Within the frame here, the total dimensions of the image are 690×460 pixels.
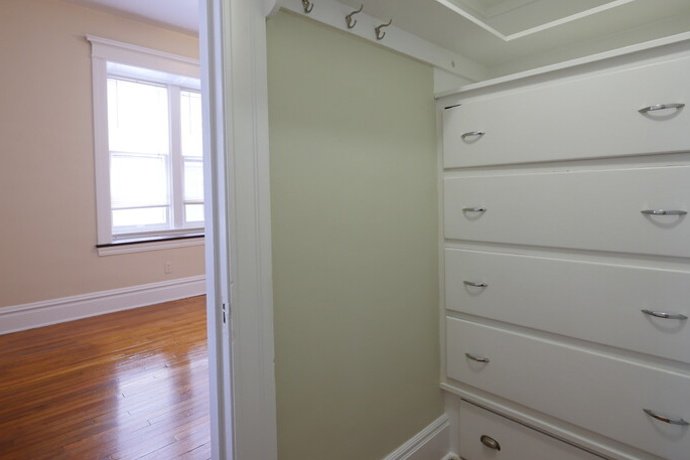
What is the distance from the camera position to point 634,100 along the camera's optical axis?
1013 mm

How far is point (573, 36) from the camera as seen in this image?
1.45 m

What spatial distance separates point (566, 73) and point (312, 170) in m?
0.87

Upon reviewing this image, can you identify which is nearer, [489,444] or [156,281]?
[489,444]

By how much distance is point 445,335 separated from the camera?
1.52 metres

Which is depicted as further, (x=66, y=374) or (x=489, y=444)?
(x=66, y=374)

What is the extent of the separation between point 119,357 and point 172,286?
1371mm

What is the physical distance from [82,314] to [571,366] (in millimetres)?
3734

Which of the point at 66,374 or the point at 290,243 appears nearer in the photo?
the point at 290,243

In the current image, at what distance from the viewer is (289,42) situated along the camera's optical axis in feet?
3.25

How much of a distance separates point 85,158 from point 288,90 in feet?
10.2

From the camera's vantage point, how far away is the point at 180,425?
5.99 ft

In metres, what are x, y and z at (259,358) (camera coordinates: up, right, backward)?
(-0.33, -0.22, -0.96)

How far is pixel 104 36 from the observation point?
3.18 metres

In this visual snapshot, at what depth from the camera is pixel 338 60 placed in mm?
1115

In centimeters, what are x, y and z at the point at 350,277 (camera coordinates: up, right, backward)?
(-15, 2, -119)

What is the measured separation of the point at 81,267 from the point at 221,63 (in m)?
3.27

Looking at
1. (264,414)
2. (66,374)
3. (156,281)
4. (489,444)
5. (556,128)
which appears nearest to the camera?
(264,414)

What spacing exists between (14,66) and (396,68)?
3313mm

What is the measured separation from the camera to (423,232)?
144cm

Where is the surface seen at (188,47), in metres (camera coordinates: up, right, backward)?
(1.99, -1.69, -3.73)

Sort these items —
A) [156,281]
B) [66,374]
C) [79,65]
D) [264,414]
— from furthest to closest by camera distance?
[156,281]
[79,65]
[66,374]
[264,414]

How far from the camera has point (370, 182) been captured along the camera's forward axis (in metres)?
1.23
